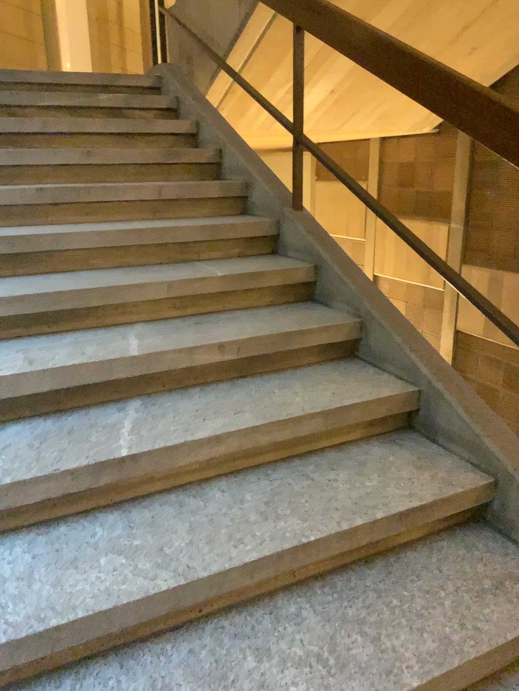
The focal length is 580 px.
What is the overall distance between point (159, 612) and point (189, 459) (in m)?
0.40

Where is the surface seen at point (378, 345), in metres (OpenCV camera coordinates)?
(0.42, 0.03, 2.01)

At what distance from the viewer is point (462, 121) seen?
1.57 metres

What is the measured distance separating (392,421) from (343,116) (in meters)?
3.07

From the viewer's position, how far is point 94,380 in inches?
67.5

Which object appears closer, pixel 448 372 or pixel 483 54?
pixel 448 372

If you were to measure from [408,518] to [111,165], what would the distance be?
6.92ft

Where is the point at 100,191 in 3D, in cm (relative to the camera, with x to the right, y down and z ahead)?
(-70, -65, 255)

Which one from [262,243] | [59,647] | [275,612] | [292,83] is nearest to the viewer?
[59,647]

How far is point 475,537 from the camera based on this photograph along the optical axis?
1.60 m

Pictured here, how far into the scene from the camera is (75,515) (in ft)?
4.74

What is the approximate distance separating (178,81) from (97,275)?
6.49 ft

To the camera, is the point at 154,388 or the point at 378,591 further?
the point at 154,388

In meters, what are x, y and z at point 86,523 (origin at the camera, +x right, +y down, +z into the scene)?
(-0.42, 0.46, 1.41)

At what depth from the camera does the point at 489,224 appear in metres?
4.68

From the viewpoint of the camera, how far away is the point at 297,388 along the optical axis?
1.84 m

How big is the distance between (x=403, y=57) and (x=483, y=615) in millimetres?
1556

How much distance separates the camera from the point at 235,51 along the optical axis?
10.9 feet

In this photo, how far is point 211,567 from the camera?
1271mm

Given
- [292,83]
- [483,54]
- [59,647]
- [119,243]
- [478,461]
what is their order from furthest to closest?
[483,54] > [292,83] > [119,243] > [478,461] > [59,647]

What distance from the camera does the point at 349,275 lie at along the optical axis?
2166mm

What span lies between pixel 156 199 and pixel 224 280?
0.71 metres
